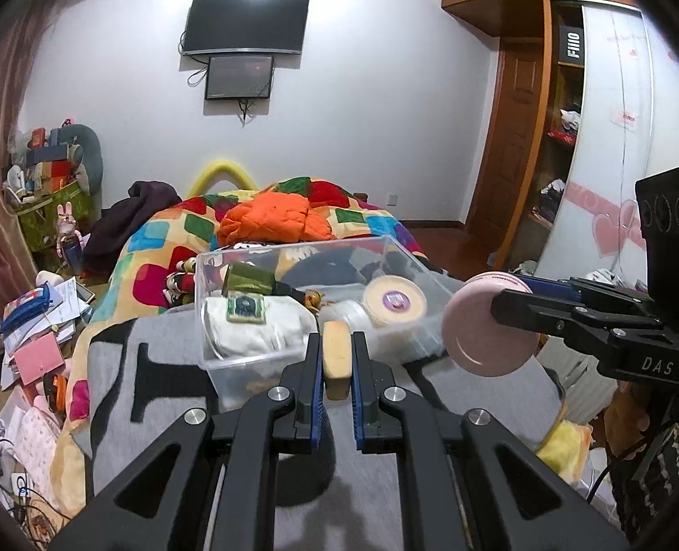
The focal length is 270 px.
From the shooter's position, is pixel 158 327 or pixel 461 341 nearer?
pixel 461 341

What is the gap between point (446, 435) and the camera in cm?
6.3

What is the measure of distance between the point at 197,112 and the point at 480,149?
234.9 cm

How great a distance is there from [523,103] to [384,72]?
3.885 feet

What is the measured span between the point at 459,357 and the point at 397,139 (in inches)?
81.37

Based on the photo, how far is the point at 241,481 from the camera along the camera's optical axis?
1.79 inches

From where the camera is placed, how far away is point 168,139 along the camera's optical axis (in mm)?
1304

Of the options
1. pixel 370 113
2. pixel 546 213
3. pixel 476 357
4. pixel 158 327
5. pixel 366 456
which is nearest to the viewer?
pixel 476 357

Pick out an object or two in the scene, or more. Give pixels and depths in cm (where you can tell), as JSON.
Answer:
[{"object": "wardrobe", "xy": [606, 163]}, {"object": "clear plastic bin", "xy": [231, 367]}, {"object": "white cloth", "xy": [249, 332], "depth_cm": 20.7}, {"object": "cream tub", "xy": [396, 303], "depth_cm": 26.8}, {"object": "small tan block", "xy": [336, 357], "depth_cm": 10.2}, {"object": "green bottle", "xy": [249, 281], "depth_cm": 26.9}]

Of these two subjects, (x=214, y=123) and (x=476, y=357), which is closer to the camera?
(x=476, y=357)

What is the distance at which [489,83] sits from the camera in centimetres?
174.8

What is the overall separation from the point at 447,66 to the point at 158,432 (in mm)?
2525

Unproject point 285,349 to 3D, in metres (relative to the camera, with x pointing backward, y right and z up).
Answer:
(-0.196, -0.040, -0.055)

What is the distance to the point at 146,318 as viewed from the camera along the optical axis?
277 millimetres

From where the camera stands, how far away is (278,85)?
137.6 centimetres

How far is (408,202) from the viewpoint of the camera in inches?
88.79

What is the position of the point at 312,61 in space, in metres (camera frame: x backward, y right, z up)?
(-1.347, -0.171, 1.363)

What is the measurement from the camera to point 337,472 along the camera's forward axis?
0.179 metres
